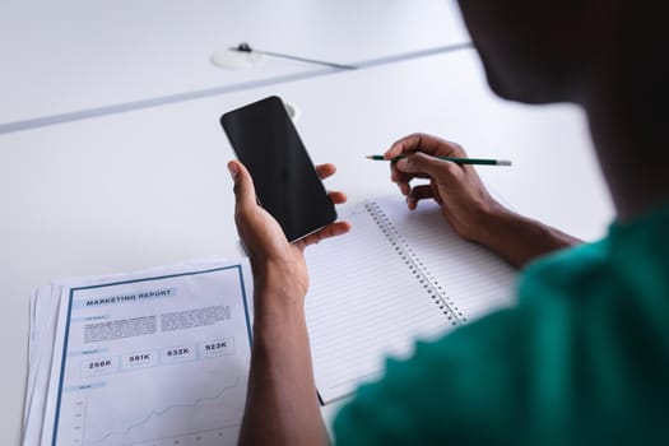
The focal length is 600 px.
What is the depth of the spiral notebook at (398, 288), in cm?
80.0
